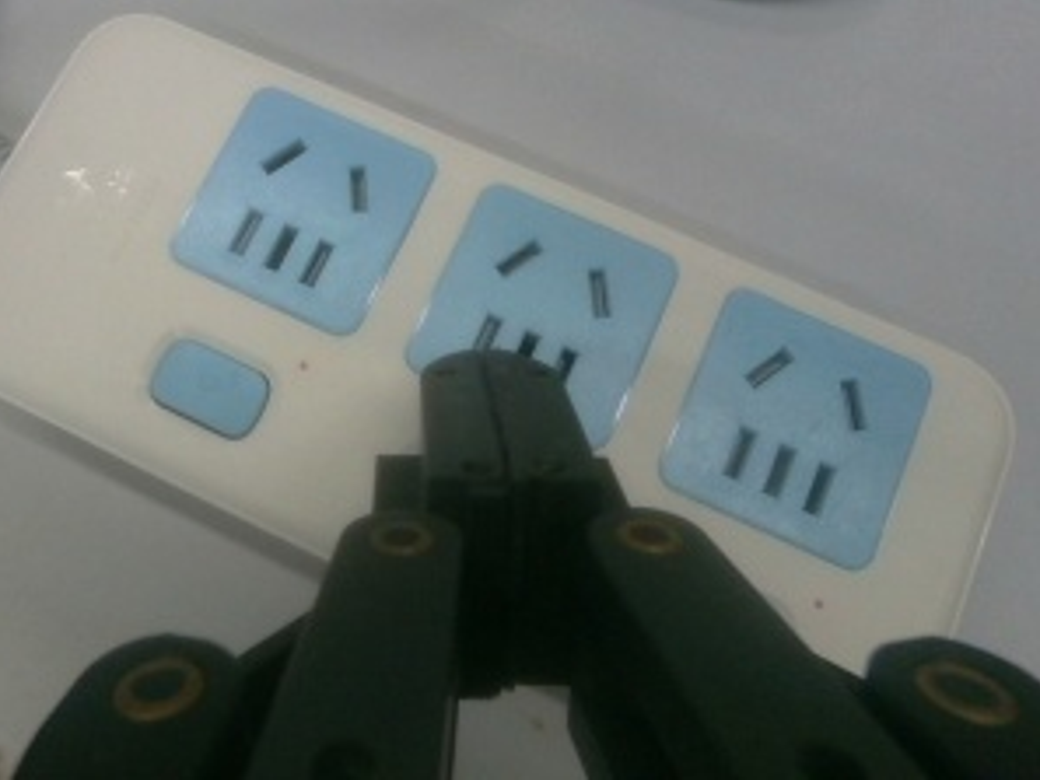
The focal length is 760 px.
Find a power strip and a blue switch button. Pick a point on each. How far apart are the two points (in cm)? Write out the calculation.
Power strip: pixel (243, 246), depth ≈ 12.1 cm
Blue switch button: pixel (208, 386), depth ≈ 11.7 cm
Difference in the image plane ≈ 2.3 cm
Depth difference = 12.1 - 11.7 = 0.4 cm
Straight-line distance = √(difference in the image plane² + depth difference²) = √(2.3² + 0.4²) = 2.3 cm
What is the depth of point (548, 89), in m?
0.16
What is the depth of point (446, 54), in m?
0.16
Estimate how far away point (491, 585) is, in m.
0.08
